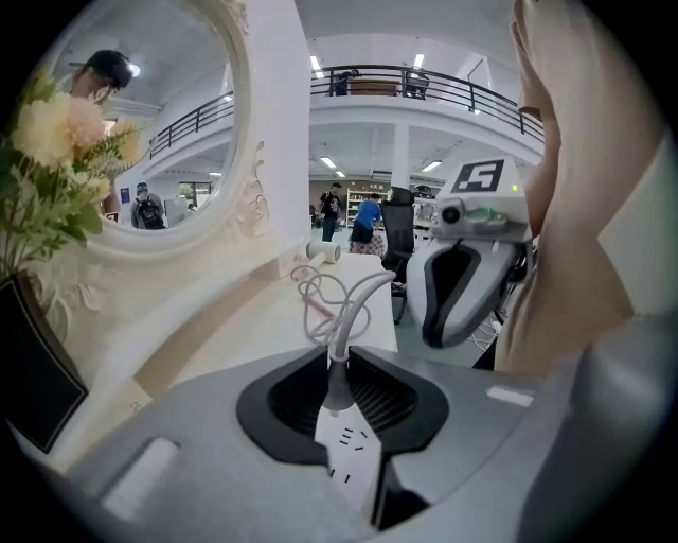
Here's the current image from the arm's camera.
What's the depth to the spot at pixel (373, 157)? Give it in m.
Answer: 4.18
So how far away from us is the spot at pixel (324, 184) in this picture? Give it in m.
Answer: 4.64
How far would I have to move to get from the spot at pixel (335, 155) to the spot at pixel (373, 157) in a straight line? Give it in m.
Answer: 1.20
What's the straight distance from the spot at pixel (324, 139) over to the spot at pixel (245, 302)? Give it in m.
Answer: 4.67
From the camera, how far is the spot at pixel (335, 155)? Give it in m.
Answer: 4.43
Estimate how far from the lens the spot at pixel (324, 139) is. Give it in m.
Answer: 3.48
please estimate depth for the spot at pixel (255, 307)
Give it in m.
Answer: 0.33
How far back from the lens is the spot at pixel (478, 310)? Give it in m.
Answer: 0.08
